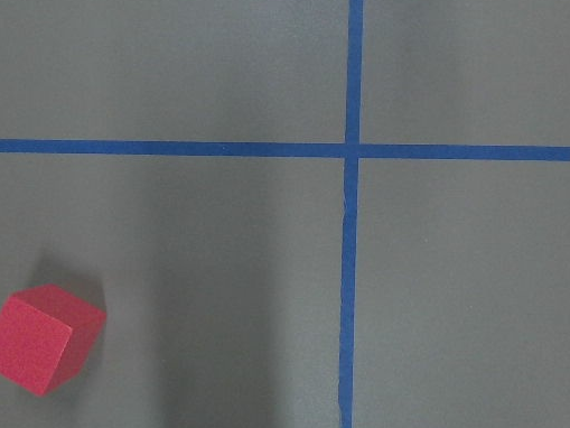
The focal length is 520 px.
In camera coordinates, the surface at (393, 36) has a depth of 14.3 inches.
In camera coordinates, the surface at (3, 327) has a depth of 13.3 inches.
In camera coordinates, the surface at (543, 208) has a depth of 14.2 inches.
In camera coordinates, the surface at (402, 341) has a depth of 14.5 inches.
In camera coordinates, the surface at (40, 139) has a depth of 15.2 inches.
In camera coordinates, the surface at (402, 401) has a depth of 14.5 inches.
